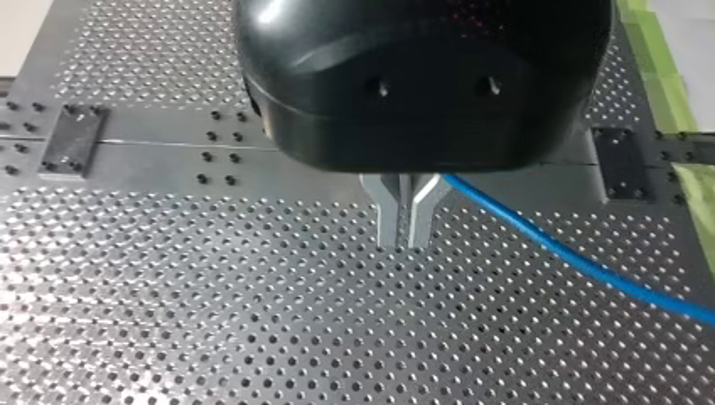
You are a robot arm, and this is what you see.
[request] What distance is there between the point at (x=19, y=235) and the point at (x=189, y=275)?
a: 19 cm b: 9 cm
[reply] a
[request] What's the depth to the point at (x=515, y=274)?
a: 88 cm b: 148 cm c: 31 cm d: 52 cm
[reply] d
[request] The point at (x=331, y=372) and the point at (x=626, y=316): distance?
a: 93 cm b: 29 cm c: 52 cm d: 165 cm
[reply] b
[request] Looking at this photo, what's the depth of the point at (x=395, y=341)?
a: 93 cm b: 49 cm
[reply] b
